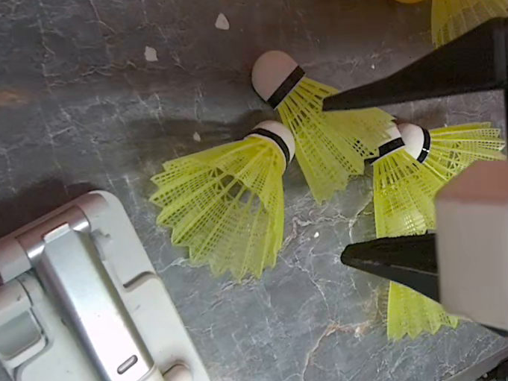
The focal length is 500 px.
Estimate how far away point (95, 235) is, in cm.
20.2
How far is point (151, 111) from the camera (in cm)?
24.5
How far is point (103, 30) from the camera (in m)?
0.232
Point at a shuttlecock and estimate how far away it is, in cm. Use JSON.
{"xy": [217, 195], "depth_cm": 25.4}
